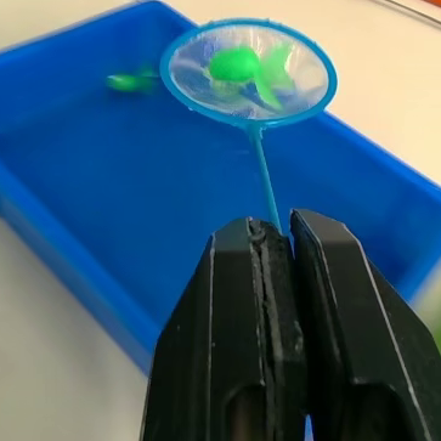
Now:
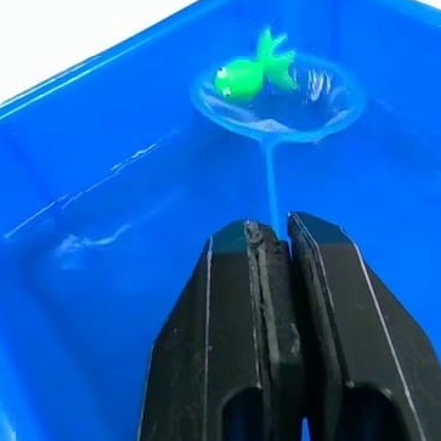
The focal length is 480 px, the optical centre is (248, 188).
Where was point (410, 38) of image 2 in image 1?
hidden
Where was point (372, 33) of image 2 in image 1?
hidden
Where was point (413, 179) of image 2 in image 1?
[215, 133]
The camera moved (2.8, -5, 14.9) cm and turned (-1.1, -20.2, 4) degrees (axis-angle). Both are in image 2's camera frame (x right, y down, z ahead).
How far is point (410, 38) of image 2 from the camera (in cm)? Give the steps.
In image 1: hidden, so can't triangulate
Depth by eye ≈ 21.4 cm
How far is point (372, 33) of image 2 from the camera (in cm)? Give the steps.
In image 1: hidden, so can't triangulate
Depth by eye ≈ 22.7 cm
